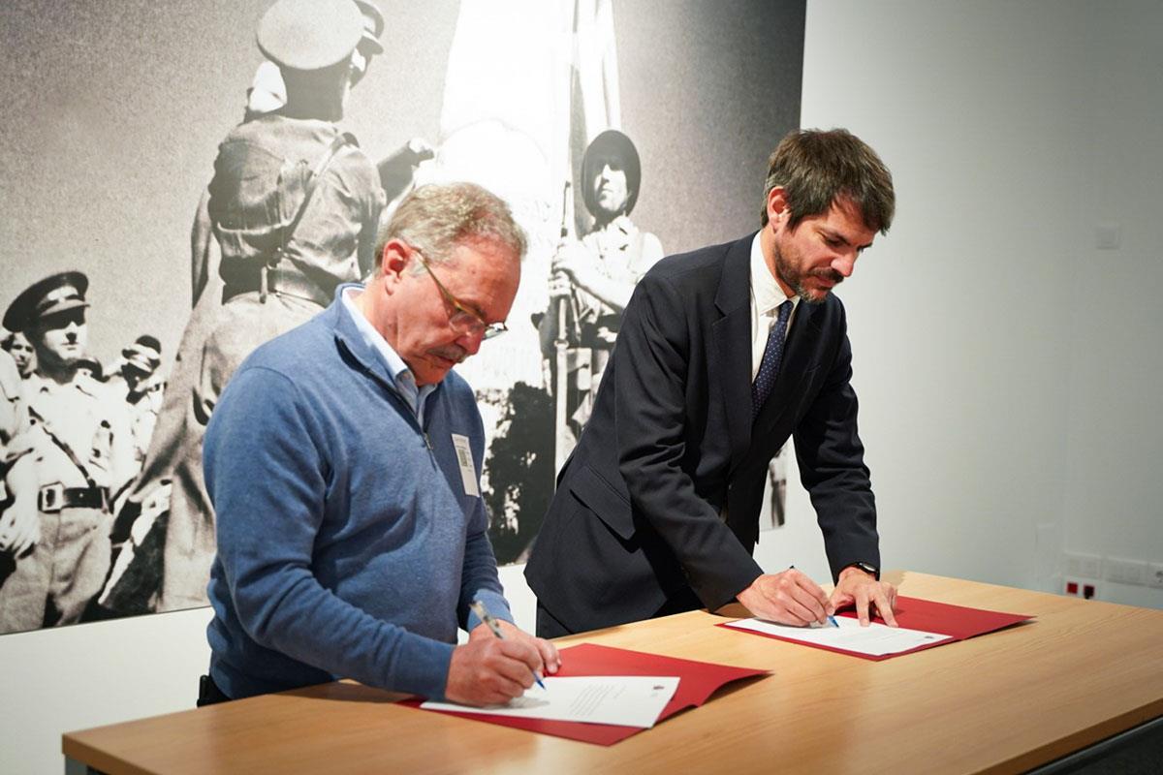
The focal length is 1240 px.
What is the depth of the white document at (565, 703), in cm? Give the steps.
Endpoints: (422, 703), (669, 703)
Real span ~ 33.9 cm
Apparent span = 669 - 422 = 247 px
Depth = focal length * real span / apparent span = 1240 * 33.9 / 247 = 170.2 cm
